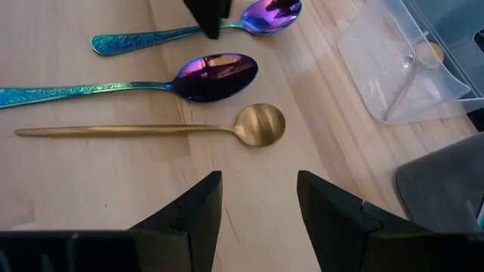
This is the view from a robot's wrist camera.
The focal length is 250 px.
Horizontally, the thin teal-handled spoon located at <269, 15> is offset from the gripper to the right.
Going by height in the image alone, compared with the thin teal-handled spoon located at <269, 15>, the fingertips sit lower.
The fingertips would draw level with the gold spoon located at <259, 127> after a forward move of 3.2 inches.
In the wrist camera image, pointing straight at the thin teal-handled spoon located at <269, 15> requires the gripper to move up.
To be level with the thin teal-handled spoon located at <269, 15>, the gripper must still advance 6.9 inches.
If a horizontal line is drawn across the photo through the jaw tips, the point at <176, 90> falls above it.
